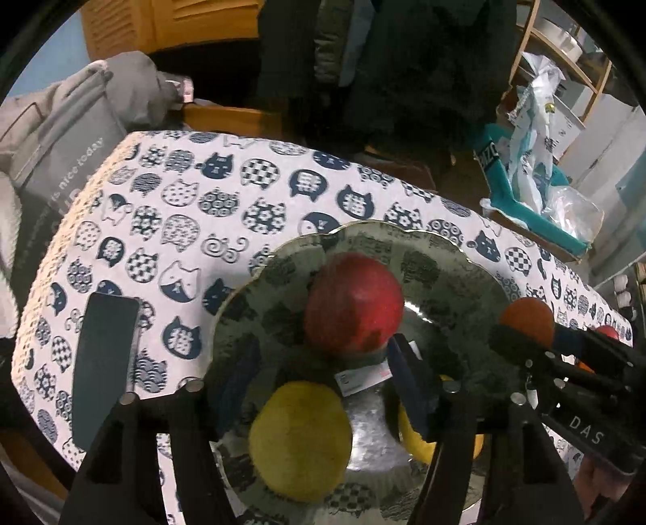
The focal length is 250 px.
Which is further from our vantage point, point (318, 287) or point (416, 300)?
point (416, 300)

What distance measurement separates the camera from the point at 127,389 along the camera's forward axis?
14.1 cm

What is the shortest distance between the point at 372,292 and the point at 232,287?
124 mm

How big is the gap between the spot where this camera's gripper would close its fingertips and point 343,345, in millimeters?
19

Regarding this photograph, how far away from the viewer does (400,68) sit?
262mm

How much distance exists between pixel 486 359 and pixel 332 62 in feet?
1.529

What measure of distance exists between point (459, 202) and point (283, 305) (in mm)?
456

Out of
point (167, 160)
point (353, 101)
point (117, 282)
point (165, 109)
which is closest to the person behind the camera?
point (117, 282)

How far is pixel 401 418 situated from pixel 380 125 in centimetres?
41.8

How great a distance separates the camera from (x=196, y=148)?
0.785 feet

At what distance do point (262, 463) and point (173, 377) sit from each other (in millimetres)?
110

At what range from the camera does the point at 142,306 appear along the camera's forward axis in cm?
18.2

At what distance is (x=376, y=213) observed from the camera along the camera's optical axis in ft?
0.763

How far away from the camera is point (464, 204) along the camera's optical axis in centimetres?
44.3

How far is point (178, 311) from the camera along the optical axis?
0.188 m

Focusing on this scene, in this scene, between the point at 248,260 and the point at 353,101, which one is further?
the point at 353,101

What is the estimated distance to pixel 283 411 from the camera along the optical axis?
11.8 centimetres

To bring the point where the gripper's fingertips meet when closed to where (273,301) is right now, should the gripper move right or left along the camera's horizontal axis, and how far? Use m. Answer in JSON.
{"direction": "left", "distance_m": 0.039}

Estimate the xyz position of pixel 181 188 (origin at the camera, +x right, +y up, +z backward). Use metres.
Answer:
(-0.149, 0.089, -0.223)

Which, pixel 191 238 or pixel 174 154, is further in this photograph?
pixel 174 154

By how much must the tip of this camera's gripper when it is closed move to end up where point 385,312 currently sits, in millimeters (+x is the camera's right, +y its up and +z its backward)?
(38, 11, -10)

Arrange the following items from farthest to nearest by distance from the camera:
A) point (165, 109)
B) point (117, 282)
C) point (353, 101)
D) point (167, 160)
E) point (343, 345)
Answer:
point (165, 109), point (353, 101), point (167, 160), point (117, 282), point (343, 345)

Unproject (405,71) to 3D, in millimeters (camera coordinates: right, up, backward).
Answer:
(127, 304, -266)

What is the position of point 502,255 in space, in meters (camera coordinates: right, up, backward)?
(0.203, 0.020, -0.224)

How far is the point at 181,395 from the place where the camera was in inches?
2.58

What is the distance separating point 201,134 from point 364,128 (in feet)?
0.862

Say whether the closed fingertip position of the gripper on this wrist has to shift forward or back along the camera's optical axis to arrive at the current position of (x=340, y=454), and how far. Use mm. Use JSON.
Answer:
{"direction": "back", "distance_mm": 20}
